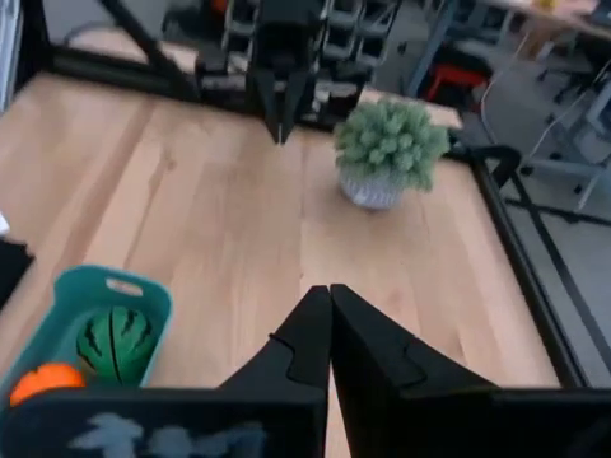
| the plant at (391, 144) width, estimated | 8.9 cm. |
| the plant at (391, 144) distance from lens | 48.2 cm. |
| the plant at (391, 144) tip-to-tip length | 13.6 cm. |
